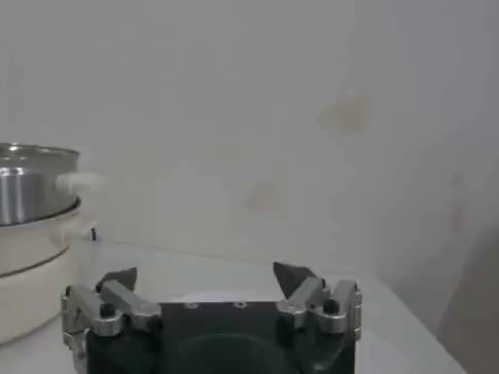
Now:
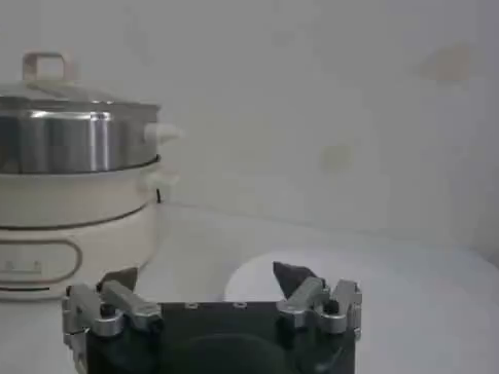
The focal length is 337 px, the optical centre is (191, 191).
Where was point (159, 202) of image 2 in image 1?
[95, 240]
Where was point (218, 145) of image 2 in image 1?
[151, 187]
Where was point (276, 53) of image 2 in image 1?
[204, 104]
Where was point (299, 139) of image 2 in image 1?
[227, 183]
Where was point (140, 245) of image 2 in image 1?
[56, 294]
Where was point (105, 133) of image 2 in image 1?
[18, 187]
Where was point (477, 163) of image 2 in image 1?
[380, 208]
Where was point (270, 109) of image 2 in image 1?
[199, 154]
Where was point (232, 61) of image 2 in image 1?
[163, 108]
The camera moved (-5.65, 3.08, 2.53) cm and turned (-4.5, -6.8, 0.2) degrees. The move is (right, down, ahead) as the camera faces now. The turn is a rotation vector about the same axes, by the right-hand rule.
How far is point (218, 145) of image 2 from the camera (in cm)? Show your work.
Match in image 1: (151, 187)
Lens distortion: small
With the camera's turn undone = (151, 187) rotated by (4.5, 6.8, -0.2) degrees = (191, 161)
Disparity in x = 191 - 218 = -27 px
Pixels from centre = 191 - 191 = 0 px
Depth = (focal length * move right - pixels from centre * move ahead) / disparity = (337 * (-5.65) - 0 * 2.53) / (-27) = (-1904.05 - 0) / (-27) = -1904.05 / (-27) = 70.5 cm
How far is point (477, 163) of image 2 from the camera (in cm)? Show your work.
Match in image 1: (380, 208)
Lens distortion: too large to triangulate
Estimated depth ~ 58.7 cm
